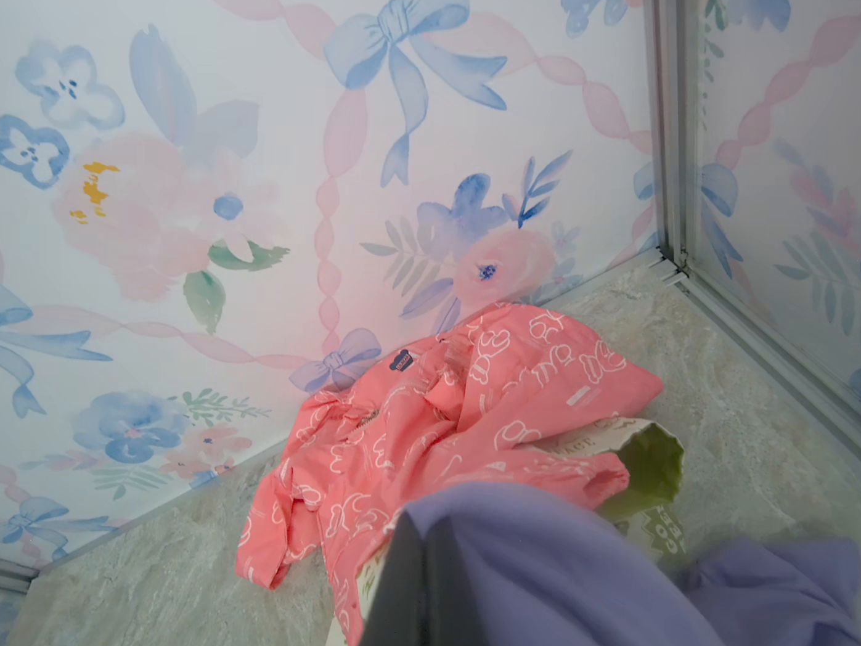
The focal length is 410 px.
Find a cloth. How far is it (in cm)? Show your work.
Location: (439, 420)
Edge pixels: (242, 577), (617, 354)
Size in the image = √((617 - 242)² + (577 - 354)²) = 436 px
Real size ≈ 49.8 cm
Distance from the camera = focal length · real size / size in the image = 410 · 49.8 / 436 = 46.8 cm
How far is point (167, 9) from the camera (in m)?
0.342
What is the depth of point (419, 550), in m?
0.080
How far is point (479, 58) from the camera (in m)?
0.411
